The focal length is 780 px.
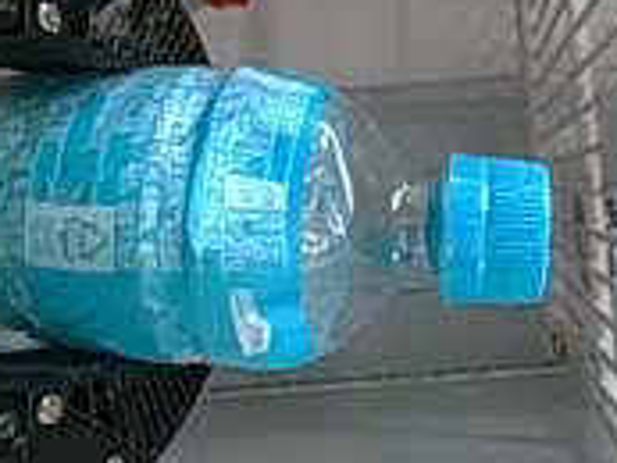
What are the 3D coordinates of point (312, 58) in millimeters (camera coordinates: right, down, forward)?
(4, -113, 513)

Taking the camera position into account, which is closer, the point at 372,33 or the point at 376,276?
the point at 376,276

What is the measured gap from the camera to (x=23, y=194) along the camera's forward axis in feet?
0.533

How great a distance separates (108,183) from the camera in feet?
0.510

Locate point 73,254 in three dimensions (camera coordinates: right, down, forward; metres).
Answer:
(-0.043, 0.004, 0.158)

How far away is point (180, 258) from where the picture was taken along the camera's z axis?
0.154 metres

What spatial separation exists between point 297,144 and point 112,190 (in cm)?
3.5

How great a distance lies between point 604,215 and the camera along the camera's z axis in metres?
0.319

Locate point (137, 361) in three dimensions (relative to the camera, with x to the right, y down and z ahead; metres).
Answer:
(-0.033, 0.026, 0.165)

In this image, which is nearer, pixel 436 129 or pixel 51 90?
pixel 51 90

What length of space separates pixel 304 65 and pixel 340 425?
233 millimetres

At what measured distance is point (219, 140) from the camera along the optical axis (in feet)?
0.511

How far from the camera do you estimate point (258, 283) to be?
155 millimetres

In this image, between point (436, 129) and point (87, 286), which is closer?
point (87, 286)

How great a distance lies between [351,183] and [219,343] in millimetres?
42

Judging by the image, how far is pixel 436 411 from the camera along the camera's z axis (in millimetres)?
415

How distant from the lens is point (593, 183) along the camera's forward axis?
0.316 metres

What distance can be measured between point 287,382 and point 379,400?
0.078 metres

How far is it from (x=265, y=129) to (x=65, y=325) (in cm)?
5.6

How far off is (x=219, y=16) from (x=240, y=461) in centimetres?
28.9

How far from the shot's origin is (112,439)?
15.2cm
